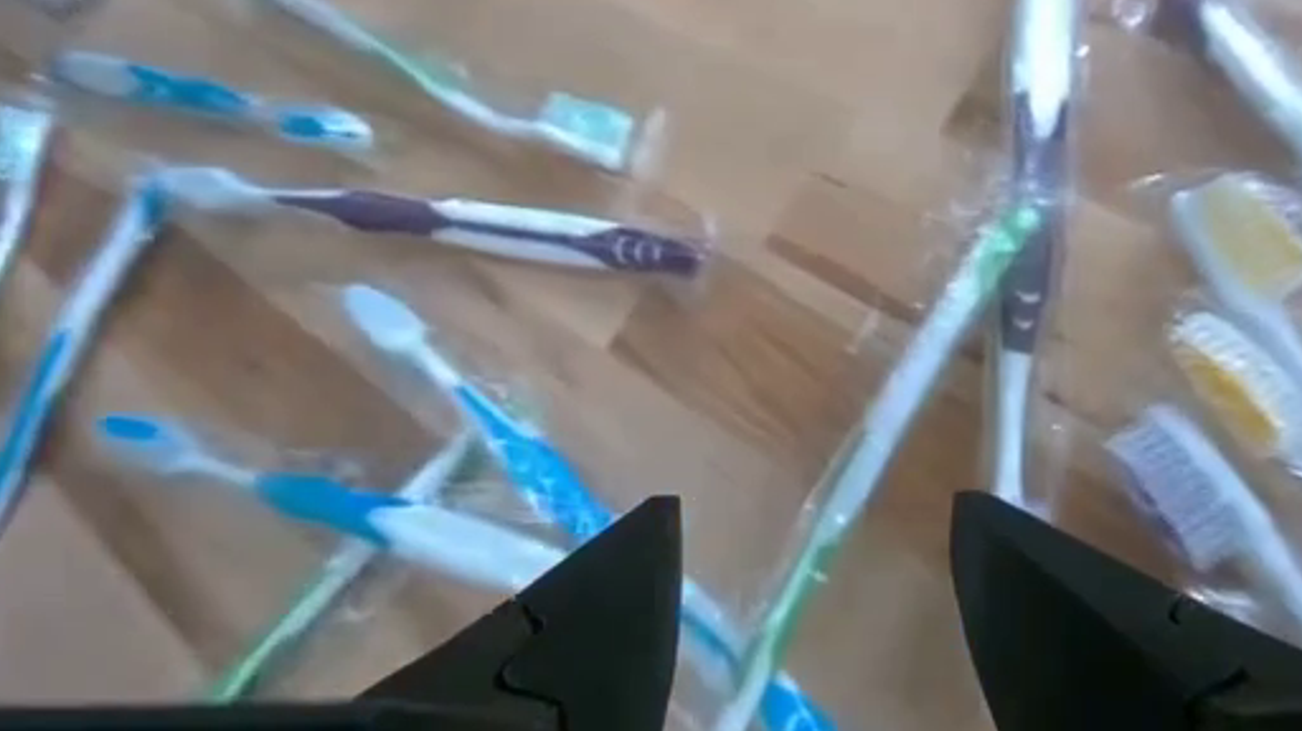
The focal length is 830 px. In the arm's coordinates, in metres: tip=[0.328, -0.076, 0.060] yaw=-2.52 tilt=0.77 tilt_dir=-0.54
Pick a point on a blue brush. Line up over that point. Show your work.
Blue brush: pixel (541, 473)
Where the gripper would land: (925, 574)
Error right in the image ≈ -0.091 m
Error up in the image ≈ 0.026 m
Image right, in the arm's axes = (cos(yaw), sin(yaw)) = (cos(-2.52), sin(-2.52)) = (-0.813, -0.582)
Image up, in the arm's axes = (-sin(yaw), cos(yaw)) = (0.582, -0.813)
Move = error right · image right + error up · image up = -0.091 · (-0.813, -0.582) + 0.026 · (0.582, -0.813) = (0.089, 0.032) m
Target = tip + move = (0.328, -0.076) + (0.089, 0.032) = (0.417, -0.044) m
Distance to move = √(0.089² + 0.032²) = 0.095 m
Lined up already (within 0.02 m)? 0.095 ≥ 0.02, so no
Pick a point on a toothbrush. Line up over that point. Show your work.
Toothbrush: pixel (524, 232)
Where the gripper would land: (925, 574)
Error right in the image ≈ -0.103 m
Error up in the image ≈ 0.095 m
Image right, in the arm's axes = (cos(yaw), sin(yaw)) = (cos(-2.52), sin(-2.52)) = (-0.813, -0.582)
Image up, in the arm's axes = (-sin(yaw), cos(yaw)) = (0.582, -0.813)
Move = error right · image right + error up · image up = -0.103 · (-0.813, -0.582) + 0.095 · (0.582, -0.813) = (0.139, -0.017) m
Target = tip + move = (0.328, -0.076) + (0.139, -0.017) = (0.467, -0.093) m
Distance to move = √(0.139² + (-0.017)²) = 0.140 m
Lined up already (within 0.02 m)? 0.140 ≥ 0.02, so no
